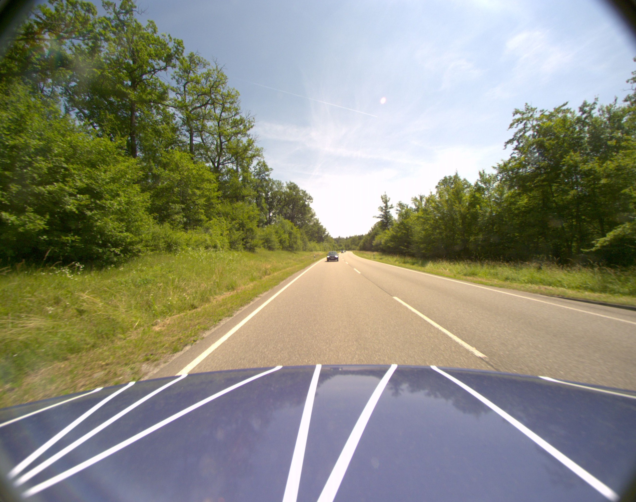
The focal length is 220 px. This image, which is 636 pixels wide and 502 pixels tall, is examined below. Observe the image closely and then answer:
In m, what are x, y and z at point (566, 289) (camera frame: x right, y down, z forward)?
(9.92, 1.46, 8.94)

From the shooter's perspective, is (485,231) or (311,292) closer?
(311,292)

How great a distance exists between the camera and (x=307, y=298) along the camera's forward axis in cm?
799

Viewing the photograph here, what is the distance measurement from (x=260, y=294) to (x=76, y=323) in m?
4.89

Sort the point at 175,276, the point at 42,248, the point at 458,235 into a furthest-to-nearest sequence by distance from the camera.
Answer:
the point at 458,235
the point at 175,276
the point at 42,248

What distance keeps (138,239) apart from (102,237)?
1854 mm

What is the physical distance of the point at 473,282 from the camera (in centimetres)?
1059

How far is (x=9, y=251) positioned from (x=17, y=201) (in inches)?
60.1

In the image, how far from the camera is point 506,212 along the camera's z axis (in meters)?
18.9

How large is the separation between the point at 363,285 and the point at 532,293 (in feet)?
19.5

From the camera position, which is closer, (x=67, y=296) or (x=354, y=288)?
(x=67, y=296)

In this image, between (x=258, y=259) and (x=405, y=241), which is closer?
(x=258, y=259)

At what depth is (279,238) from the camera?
40804 millimetres

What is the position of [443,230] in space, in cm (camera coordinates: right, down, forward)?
(1341, -250, 2409)

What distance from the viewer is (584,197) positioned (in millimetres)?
14630

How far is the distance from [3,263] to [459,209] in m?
27.1

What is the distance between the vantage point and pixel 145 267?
9.97m

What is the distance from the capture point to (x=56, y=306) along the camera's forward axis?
5538mm

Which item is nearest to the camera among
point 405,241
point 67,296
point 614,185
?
point 67,296

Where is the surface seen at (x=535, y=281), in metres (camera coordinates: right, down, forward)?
(10.04, 1.29, 10.38)

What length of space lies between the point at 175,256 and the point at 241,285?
6008 millimetres

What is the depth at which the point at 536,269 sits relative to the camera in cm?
1189

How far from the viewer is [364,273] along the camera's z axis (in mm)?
15962
